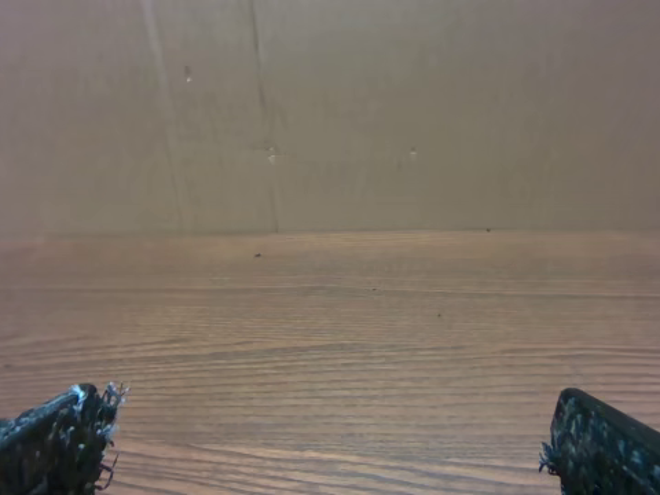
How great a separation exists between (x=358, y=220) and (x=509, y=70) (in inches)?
10.56

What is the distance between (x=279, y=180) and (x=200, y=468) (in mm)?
406

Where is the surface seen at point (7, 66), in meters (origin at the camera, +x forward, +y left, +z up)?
(0.618, 0.446, 0.251)

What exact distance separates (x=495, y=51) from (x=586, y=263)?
26.9 centimetres

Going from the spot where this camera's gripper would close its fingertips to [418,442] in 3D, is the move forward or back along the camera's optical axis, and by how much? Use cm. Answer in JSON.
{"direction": "forward", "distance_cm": 21.2}

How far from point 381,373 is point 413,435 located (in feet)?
0.219

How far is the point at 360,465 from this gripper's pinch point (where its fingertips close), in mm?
228

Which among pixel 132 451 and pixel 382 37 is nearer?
pixel 132 451

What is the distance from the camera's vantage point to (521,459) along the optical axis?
0.942 ft

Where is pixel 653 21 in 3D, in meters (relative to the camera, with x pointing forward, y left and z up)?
(0.481, -0.358, 0.250)

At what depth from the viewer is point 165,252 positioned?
0.625 metres

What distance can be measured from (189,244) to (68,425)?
587mm

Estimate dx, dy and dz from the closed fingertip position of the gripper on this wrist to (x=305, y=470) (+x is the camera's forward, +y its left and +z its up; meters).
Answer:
(0.198, 0.017, -0.112)

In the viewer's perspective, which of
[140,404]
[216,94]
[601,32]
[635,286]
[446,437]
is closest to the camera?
[446,437]

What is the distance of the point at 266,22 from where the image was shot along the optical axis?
546mm

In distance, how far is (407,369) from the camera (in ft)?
1.226

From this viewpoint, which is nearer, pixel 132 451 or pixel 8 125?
pixel 132 451

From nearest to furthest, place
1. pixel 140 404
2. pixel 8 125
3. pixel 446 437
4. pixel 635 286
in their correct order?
pixel 446 437 < pixel 140 404 < pixel 635 286 < pixel 8 125

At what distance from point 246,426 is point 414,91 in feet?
1.406

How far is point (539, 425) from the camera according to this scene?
310 mm

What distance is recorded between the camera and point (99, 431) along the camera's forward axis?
0.291ft

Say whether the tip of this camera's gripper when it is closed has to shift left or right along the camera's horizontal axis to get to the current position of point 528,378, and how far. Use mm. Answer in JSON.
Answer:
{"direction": "right", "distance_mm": 156}

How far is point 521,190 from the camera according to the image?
1.911 feet

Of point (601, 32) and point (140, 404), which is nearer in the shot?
point (140, 404)

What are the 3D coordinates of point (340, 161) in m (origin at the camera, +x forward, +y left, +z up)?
(0.603, -0.014, 0.116)

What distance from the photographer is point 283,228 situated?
65.6 centimetres

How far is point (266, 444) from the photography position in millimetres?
315
